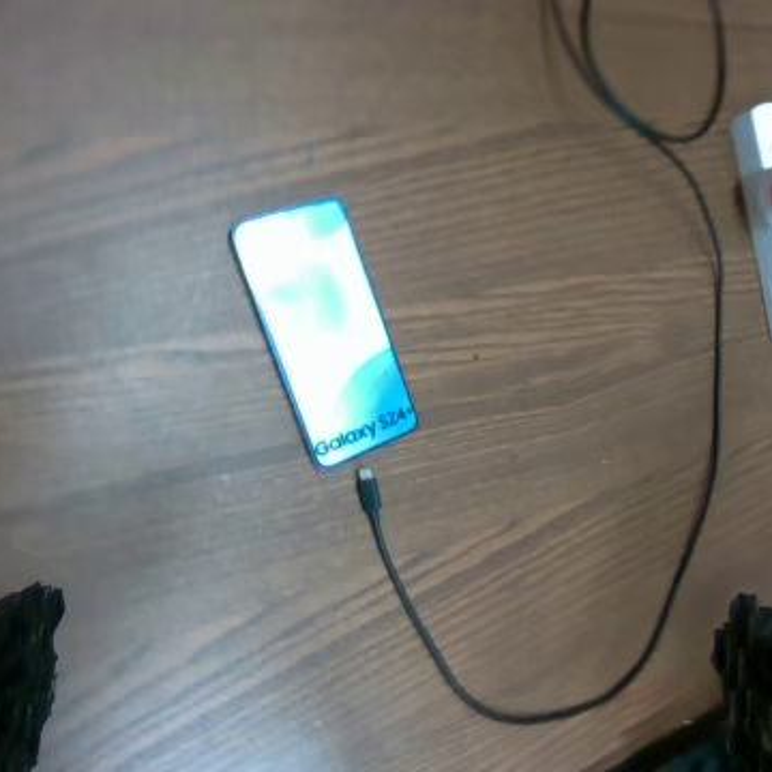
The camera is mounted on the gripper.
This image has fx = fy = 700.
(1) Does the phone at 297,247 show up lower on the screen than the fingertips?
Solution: No.
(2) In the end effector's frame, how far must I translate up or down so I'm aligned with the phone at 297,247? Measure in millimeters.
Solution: Shift 40 mm down.
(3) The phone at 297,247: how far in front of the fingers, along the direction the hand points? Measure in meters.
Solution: Around 0.353 m to go.
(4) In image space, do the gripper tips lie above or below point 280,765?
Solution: The gripper tips appear above point 280,765 in the image.
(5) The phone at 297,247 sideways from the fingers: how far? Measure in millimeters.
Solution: 64 mm left, approximately.
